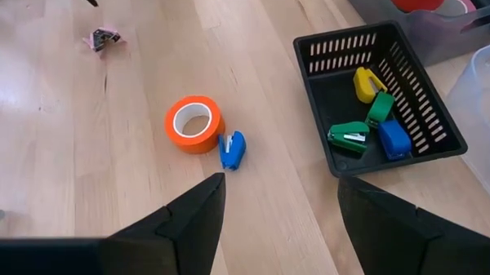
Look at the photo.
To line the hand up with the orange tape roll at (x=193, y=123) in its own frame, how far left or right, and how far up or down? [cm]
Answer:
To line the gripper up with the orange tape roll at (x=193, y=123) in its own frame, it should move 9 centimeters to the left and 3 centimeters down.
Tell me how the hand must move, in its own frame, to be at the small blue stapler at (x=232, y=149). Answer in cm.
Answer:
Go 4 centimeters to the left, 5 centimeters down and 15 centimeters forward.
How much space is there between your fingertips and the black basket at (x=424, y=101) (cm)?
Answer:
approx 20 centimeters
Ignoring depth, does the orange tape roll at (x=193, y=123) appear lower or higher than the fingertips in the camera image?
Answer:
The orange tape roll at (x=193, y=123) is higher in the camera image.
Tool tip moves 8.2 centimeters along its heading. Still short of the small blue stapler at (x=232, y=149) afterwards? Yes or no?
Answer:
yes
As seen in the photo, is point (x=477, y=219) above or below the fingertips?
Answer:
Point (x=477, y=219) appears below the fingertips in the photo.
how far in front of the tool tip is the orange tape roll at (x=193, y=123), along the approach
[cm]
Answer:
Estimated 20 centimeters.
